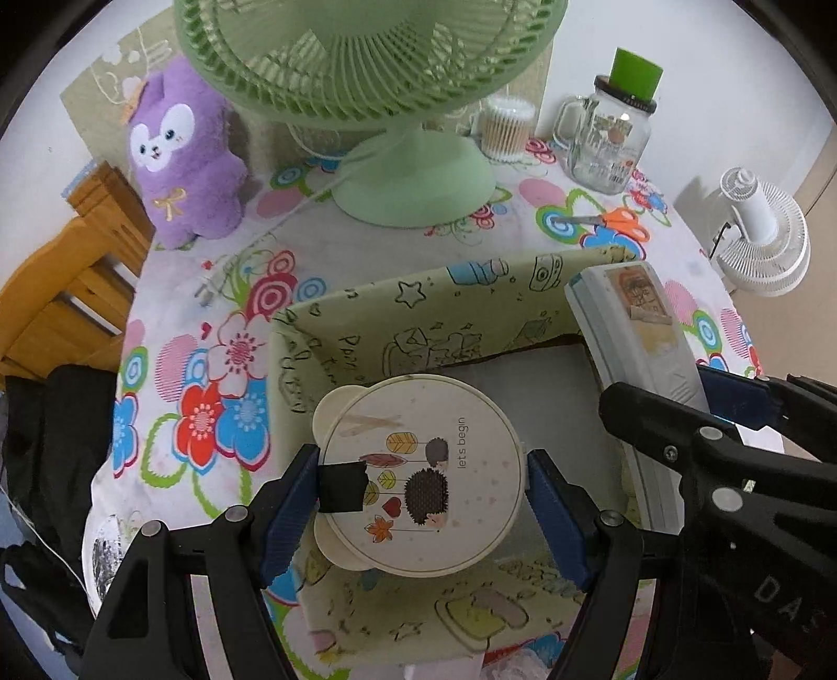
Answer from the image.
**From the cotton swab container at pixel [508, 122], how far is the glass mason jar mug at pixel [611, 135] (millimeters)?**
approx 113 millimeters

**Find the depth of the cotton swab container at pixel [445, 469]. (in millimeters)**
105 millimeters or so.

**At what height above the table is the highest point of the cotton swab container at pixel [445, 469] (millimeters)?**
It reaches 97 millimeters.

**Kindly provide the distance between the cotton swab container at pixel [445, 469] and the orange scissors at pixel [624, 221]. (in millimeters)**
Roughly 346 millimeters.

